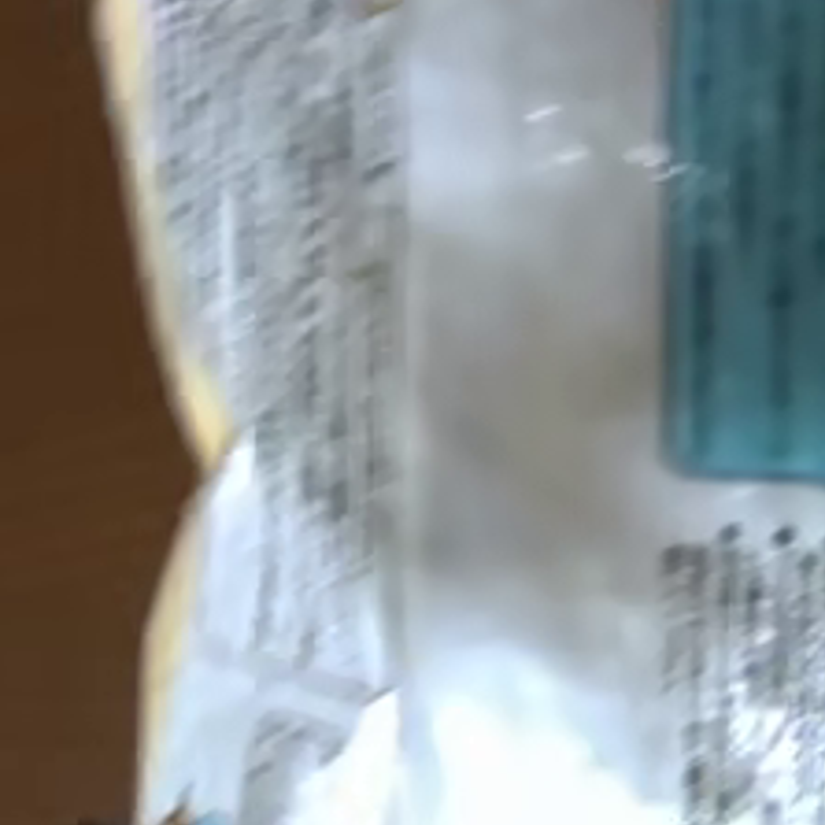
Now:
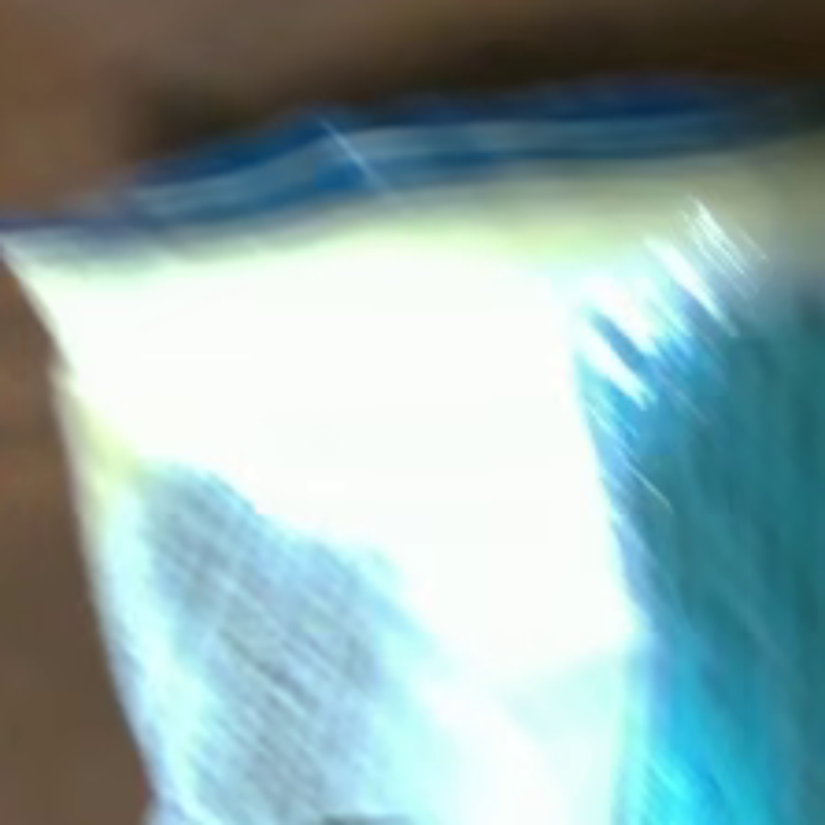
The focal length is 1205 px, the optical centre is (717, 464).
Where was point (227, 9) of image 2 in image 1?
out of view
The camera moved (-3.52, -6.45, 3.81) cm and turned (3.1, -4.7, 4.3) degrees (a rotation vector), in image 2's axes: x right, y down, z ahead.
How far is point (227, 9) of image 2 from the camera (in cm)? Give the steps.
In image 1: out of view, so can't triangulate
Estimated depth: about 17.1 cm
